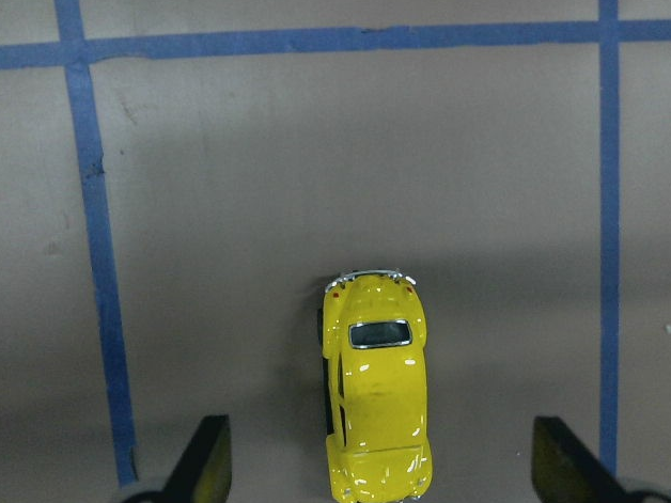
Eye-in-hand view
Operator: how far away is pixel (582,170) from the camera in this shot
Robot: 23.6 cm
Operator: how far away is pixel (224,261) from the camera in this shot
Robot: 22.5 cm
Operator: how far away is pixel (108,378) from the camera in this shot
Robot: 22.6 cm
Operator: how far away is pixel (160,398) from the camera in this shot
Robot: 23.0 cm
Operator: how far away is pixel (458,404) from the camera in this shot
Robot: 24.6 cm
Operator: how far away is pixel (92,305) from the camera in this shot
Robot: 22.2 cm
